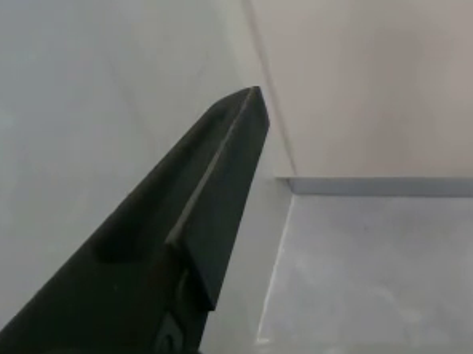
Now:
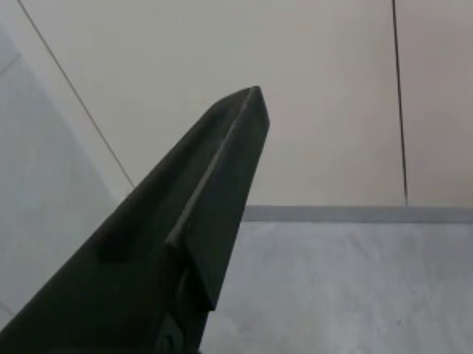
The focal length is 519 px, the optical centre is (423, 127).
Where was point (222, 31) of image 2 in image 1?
[424, 1]
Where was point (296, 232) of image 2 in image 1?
[423, 206]
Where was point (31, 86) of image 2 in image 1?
[220, 58]
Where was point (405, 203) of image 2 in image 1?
out of view
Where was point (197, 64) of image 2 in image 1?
[389, 34]
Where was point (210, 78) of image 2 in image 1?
[397, 49]
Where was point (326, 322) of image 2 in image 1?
out of view
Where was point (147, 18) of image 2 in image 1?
out of view
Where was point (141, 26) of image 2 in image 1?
out of view
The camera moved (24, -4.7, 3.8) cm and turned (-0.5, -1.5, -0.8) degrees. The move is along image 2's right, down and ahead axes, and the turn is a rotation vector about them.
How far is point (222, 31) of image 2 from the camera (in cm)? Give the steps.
In image 1: (424, 1)
Lens distortion: small
Corrected for the turn = (424, 1) rotated by (0.5, 1.5, 0.8) degrees = (439, -4)
Disparity in x = 439 - 222 = 217 px
Pixels from centre = 439 - 423 = 16 px
Depth = (focal length × move right - pixels from centre × move ahead) / disparity = (519 × 24 - 16 × 3.8) / 217 = (12456 - 60.8) / 217 = 12395.2 / 217 = 57.1 cm
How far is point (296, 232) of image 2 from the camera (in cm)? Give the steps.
In image 1: (423, 206)
Lens distortion: small
Corrected for the turn = (423, 206) rotated by (0.5, 1.5, 0.8) degrees = (436, 201)
Disparity in x = 436 - 296 = 140 px
Pixels from centre = 436 - 423 = 13 px
Depth = (focal length × move right - pixels from centre × move ahead) / disparity = (519 × 24 - 13 × 3.8) / 140 = (12456 - 49.4) / 140 = 12406.6 / 140 = 88.6 cm
